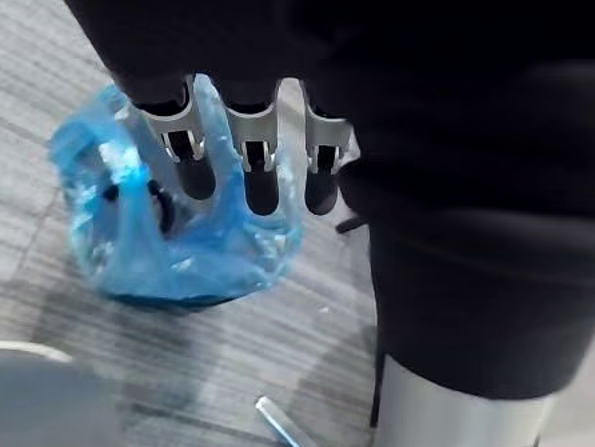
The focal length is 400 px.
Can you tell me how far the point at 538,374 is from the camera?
5.6 centimetres

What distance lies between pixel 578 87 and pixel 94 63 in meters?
0.671

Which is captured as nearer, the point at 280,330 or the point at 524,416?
the point at 524,416

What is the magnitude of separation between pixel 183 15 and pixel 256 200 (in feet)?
0.392

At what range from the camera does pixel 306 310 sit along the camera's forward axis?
68.7 centimetres

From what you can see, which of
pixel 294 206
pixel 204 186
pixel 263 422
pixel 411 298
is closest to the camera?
pixel 411 298

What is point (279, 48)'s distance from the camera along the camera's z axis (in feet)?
0.230

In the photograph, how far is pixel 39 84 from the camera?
571 mm

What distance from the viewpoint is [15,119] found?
0.549 m

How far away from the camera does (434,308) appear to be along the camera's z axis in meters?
0.057

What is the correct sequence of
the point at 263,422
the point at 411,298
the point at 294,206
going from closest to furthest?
1. the point at 411,298
2. the point at 294,206
3. the point at 263,422

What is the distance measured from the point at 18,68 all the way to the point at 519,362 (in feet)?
2.193

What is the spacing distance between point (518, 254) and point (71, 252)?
58.4 cm

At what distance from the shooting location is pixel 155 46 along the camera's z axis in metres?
0.077

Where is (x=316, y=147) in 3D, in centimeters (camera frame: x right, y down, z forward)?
(0.7, -2.7, 14.7)

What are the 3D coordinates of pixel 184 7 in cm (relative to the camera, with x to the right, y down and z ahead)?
(-1.7, -3.2, 6.7)

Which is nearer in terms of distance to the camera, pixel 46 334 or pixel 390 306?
pixel 390 306

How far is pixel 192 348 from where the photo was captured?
1.925ft

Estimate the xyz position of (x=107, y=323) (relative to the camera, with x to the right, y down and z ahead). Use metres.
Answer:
(-0.245, 0.132, 0.543)

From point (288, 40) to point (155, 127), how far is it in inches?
3.62

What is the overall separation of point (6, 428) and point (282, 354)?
1.590ft

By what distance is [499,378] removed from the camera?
0.056m
